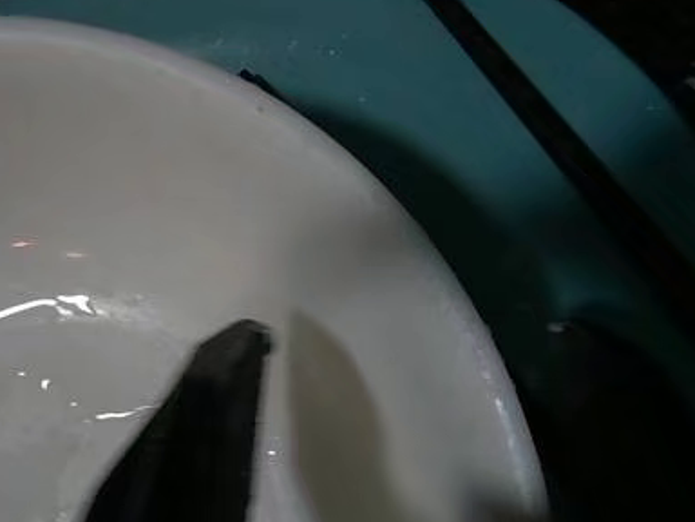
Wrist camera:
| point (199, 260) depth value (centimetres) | 11.6 |
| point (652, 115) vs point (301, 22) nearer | point (652, 115) |
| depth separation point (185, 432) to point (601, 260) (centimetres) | 4.3 |
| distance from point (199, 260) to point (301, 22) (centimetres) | 6.4 |
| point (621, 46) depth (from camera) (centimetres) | 14.8 |
